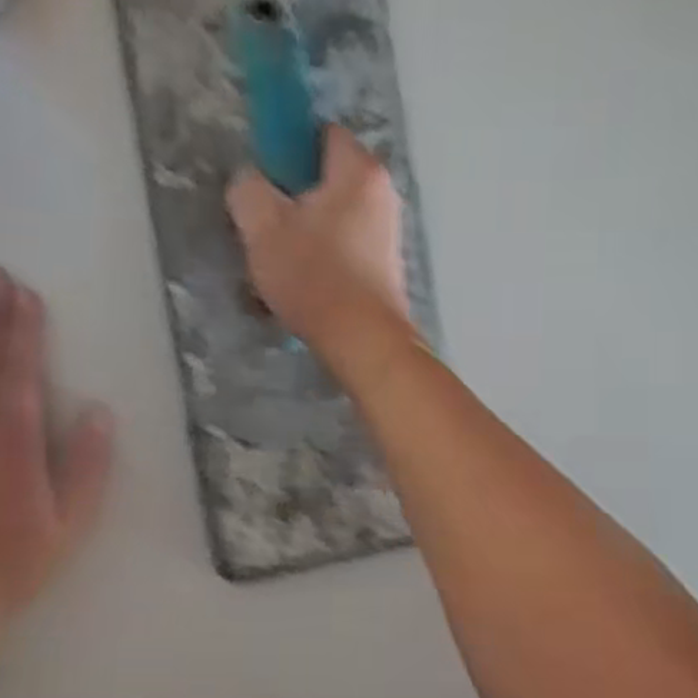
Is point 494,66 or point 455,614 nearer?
point 455,614

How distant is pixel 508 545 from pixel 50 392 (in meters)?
0.25

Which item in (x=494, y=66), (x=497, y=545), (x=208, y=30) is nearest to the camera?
(x=497, y=545)

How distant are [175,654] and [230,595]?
4.4 centimetres

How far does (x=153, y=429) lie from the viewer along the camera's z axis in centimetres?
54.3

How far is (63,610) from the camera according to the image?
1.708 ft

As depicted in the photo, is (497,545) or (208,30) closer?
(497,545)

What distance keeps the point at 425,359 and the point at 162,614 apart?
238mm

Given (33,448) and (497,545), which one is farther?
(33,448)

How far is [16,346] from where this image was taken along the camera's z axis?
1.591 feet

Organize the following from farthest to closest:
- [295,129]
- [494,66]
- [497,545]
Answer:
[494,66]
[295,129]
[497,545]

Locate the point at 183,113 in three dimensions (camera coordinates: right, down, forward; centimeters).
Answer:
(-8.6, -12.3, 49.8)

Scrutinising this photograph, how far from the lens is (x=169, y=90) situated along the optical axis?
1.626 feet

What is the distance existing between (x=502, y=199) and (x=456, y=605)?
0.929 feet

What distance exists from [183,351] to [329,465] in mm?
99

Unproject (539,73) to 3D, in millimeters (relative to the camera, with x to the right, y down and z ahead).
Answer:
(112, -162, 565)

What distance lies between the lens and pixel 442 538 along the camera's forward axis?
1.236ft

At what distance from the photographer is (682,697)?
30.8cm

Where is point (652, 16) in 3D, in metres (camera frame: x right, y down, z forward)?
(0.178, -0.195, 0.563)

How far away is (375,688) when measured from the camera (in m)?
0.54

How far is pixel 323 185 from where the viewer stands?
0.44 meters

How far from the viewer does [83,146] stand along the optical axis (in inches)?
21.33

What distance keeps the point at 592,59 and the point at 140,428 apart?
34.0 centimetres
